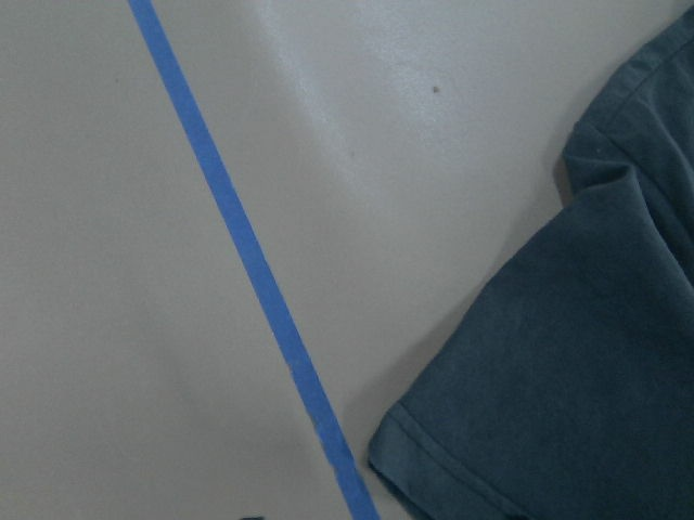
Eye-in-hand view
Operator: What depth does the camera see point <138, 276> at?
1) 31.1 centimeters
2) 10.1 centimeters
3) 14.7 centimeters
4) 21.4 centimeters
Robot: 4
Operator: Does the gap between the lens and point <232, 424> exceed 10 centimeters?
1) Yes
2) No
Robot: 1
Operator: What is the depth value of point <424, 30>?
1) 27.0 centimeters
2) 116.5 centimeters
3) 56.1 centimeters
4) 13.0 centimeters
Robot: 1
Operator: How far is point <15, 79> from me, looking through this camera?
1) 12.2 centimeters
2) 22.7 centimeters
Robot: 2
